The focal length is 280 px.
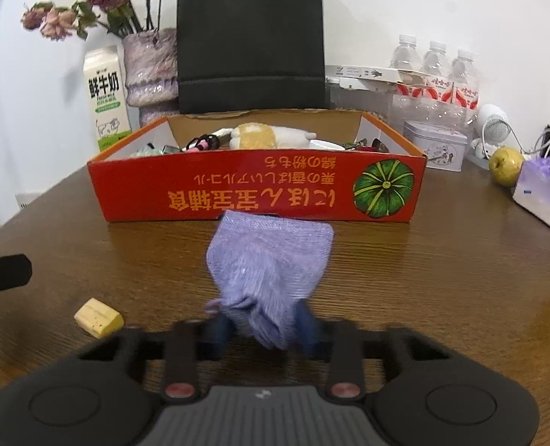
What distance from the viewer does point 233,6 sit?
0.36 m

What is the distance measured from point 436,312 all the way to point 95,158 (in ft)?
1.09

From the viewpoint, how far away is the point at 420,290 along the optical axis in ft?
0.60

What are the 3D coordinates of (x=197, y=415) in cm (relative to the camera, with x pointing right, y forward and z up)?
(-1.5, 4.4, -3.7)

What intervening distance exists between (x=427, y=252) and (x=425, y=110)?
13.81 inches

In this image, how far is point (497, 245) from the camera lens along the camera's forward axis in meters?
0.23

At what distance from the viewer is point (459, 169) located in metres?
0.40

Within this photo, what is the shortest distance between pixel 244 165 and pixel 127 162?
109 mm

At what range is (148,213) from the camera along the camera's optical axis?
264 millimetres

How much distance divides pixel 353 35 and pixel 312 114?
0.699 ft

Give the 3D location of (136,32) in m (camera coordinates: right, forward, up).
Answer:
(-0.251, 0.391, 0.363)

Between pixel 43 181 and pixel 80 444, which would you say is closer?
pixel 80 444

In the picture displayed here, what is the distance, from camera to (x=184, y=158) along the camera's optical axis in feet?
0.75

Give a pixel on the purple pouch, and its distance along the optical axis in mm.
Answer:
[269,267], 133 mm

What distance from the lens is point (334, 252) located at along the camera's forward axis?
0.735 feet

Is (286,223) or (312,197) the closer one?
(286,223)

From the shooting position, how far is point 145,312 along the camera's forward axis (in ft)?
0.56

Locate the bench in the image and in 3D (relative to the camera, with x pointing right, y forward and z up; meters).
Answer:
(434, 290), at (0.120, 0.183, -0.049)

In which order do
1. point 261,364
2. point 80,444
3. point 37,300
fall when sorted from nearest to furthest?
1. point 80,444
2. point 261,364
3. point 37,300
